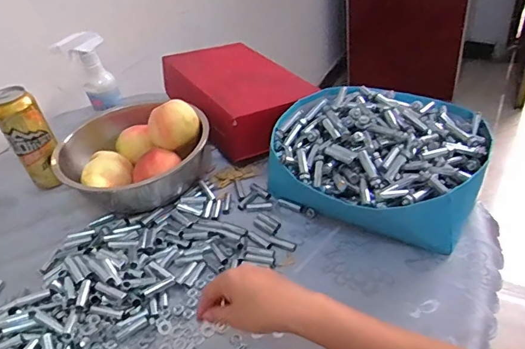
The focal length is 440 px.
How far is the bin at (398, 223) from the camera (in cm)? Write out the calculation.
Edge pixels: (273, 128), (475, 203)
True span ≈ 31.3 cm
Span in pixels = sqrt((475 - 273)^2 + (203 - 128)^2) = 215 px
Depth = focal length * true span / span in pixels = 440 * 31.3 / 215 = 64.1 cm
